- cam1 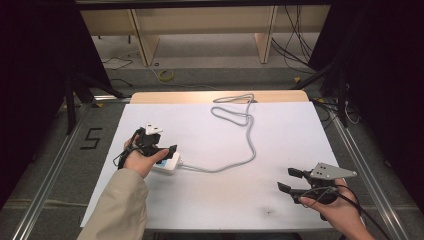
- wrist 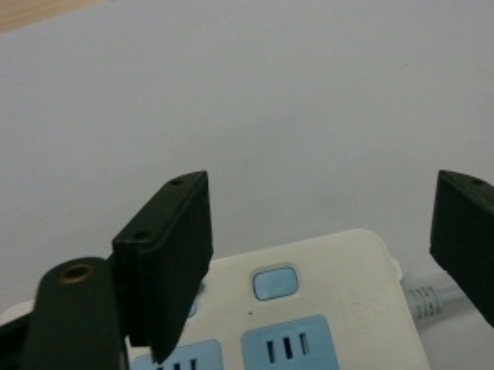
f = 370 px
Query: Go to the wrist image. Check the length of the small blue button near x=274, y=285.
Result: 1.8 cm
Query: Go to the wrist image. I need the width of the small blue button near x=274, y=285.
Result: 1.1 cm
